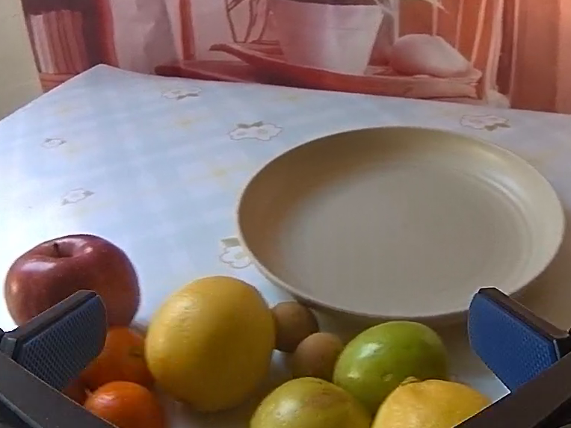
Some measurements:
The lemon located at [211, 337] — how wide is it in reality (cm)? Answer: It's about 5.3 cm across.
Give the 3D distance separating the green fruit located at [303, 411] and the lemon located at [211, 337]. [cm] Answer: It comes to 5.0 cm.
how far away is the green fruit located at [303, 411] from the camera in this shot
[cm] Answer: It's roughly 18.5 cm from the lens.
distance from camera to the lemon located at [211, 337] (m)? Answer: 0.214 m from the camera.
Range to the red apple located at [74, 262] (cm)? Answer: The depth is 24.8 cm.
